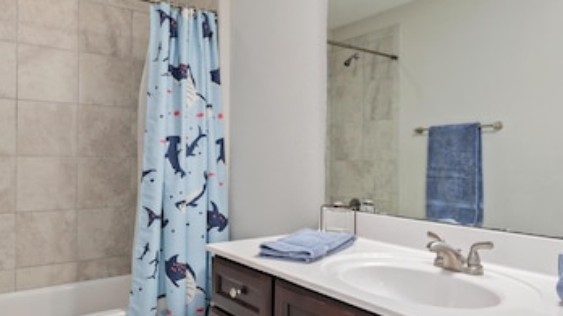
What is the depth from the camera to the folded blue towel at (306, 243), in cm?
145.3
